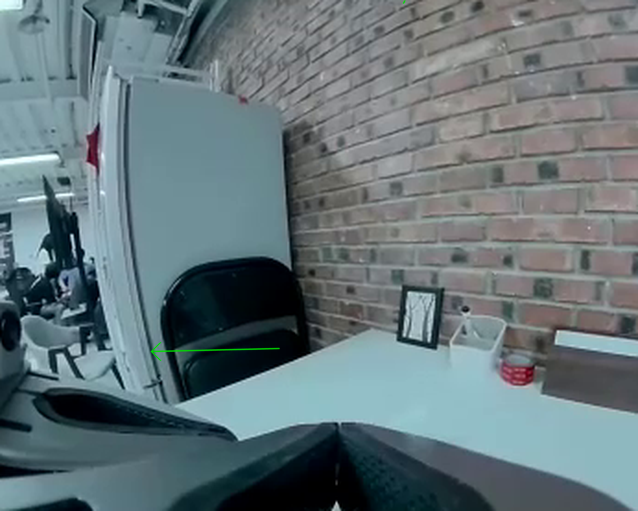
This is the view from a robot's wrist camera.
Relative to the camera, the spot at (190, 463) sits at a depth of 0.057 meters.
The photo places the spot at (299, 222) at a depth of 1.042 meters.
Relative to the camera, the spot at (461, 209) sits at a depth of 0.585 meters.
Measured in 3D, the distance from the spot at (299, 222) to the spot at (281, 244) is 0.142 meters.
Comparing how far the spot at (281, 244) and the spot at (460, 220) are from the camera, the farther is the spot at (281, 244).
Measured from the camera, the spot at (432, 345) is 0.616 meters away.
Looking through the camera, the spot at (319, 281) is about 0.984 meters away.
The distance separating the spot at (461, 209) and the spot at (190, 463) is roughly 0.657 meters.
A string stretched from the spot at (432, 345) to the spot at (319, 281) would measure 0.475 meters.
